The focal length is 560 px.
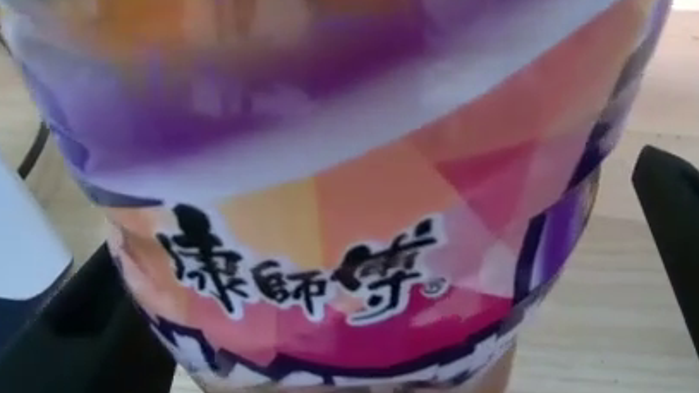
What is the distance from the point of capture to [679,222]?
0.102 m

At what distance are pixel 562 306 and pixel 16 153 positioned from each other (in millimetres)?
292

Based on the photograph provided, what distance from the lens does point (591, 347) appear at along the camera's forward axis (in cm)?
20.4

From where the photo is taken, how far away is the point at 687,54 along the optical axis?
1.135 feet

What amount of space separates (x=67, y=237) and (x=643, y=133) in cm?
29.5

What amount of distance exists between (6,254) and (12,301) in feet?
0.060

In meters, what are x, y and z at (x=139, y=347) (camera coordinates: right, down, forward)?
(-0.031, 0.022, 0.086)

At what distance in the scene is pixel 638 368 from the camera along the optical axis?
0.644ft

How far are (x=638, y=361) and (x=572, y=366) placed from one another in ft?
0.079

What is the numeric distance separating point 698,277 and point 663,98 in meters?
0.260

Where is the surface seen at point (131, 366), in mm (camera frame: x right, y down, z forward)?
(-31, 24, 84)

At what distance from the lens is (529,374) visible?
0.198m

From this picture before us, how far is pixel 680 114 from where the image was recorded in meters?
0.303

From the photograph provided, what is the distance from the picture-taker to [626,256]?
0.233 meters

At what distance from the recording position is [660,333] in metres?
0.205

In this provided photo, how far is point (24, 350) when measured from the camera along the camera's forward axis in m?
0.077

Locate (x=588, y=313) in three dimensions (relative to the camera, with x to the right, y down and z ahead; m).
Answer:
(0.094, 0.046, 0.214)

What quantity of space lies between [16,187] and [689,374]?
9.87 inches
